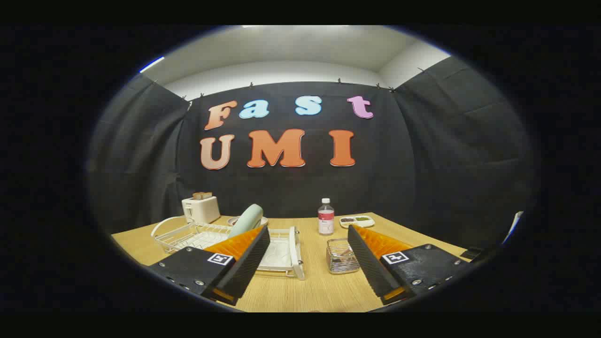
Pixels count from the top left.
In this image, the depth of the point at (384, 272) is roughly 0.058 m.
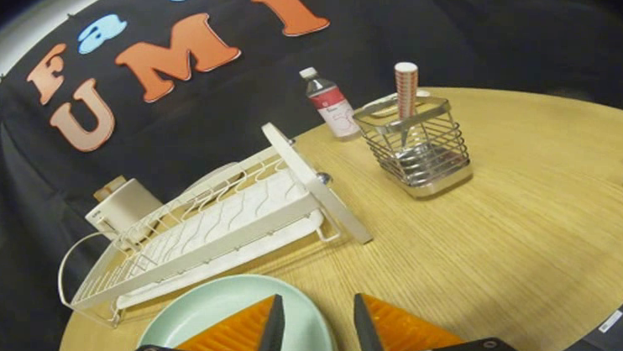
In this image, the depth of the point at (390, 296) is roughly 0.175 m.
